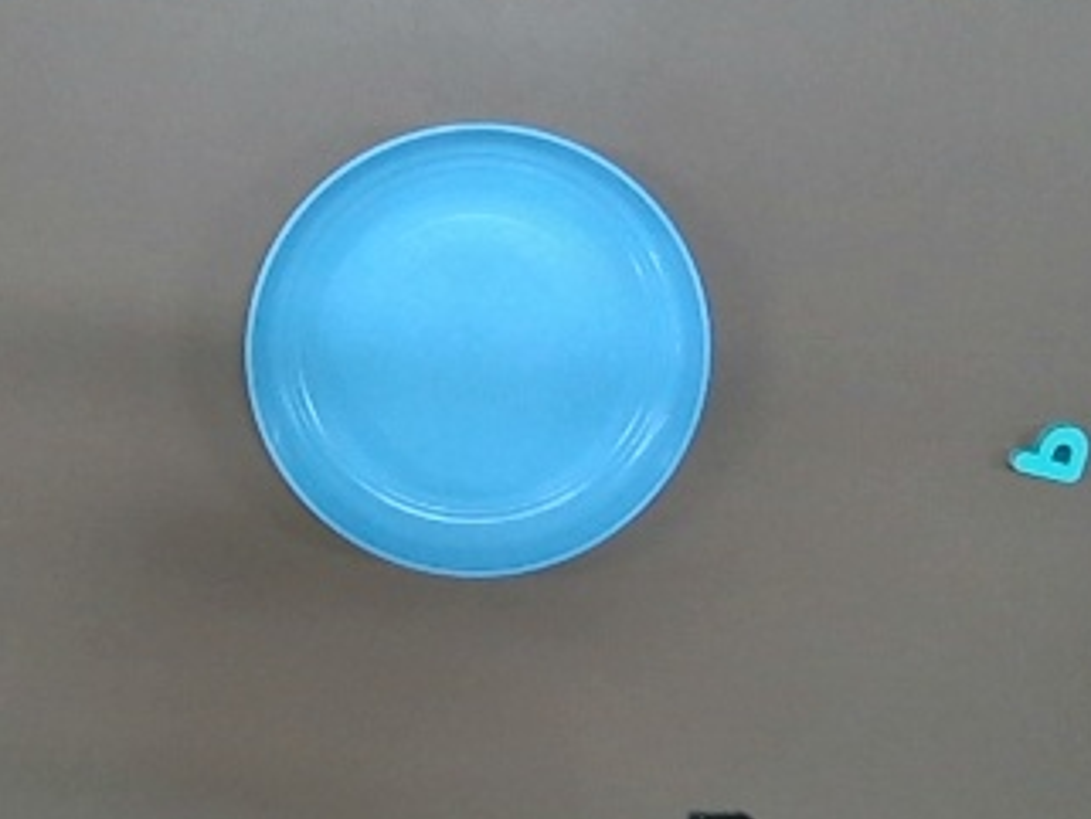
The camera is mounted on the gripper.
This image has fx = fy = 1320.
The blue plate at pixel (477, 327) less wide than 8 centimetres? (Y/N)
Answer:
N.
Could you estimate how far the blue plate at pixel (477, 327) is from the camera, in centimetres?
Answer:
57.4
